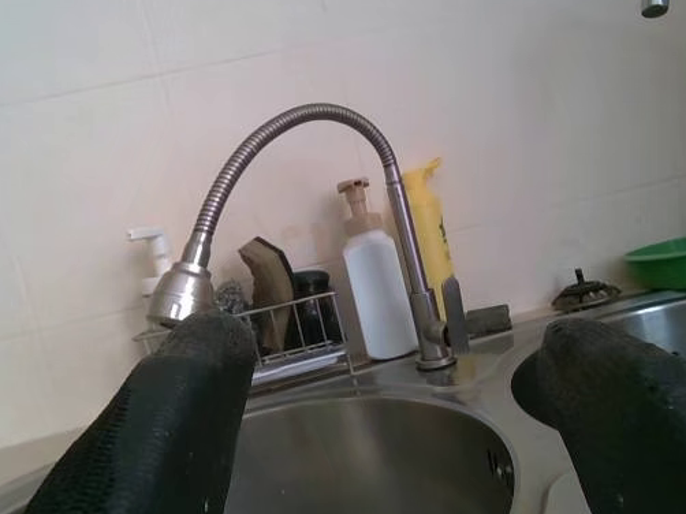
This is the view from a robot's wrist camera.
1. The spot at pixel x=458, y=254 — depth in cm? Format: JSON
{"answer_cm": 64.2}
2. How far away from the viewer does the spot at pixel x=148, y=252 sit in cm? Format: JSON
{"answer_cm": 56.8}
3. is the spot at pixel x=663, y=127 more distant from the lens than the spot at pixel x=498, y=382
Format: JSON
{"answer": true}
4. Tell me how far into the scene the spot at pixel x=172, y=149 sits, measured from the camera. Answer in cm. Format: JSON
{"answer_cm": 61.0}
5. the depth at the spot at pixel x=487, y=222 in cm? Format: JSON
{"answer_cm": 64.7}
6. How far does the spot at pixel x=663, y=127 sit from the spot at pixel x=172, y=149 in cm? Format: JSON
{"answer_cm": 60.4}
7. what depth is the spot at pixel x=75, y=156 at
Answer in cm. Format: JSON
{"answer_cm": 59.9}
